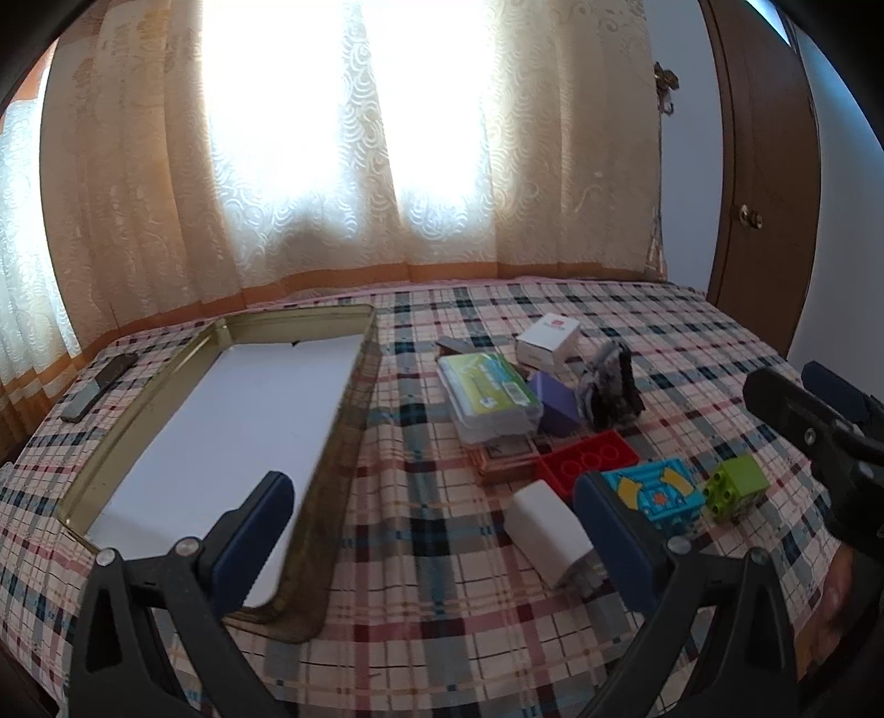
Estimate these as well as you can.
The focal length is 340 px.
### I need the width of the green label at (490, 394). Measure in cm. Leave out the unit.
5.3

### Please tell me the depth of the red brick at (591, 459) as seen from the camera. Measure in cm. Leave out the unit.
19.0

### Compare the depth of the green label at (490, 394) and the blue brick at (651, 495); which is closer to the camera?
blue brick

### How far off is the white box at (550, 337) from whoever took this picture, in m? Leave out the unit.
0.307

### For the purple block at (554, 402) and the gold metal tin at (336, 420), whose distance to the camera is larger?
purple block

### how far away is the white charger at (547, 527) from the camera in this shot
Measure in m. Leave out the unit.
0.139

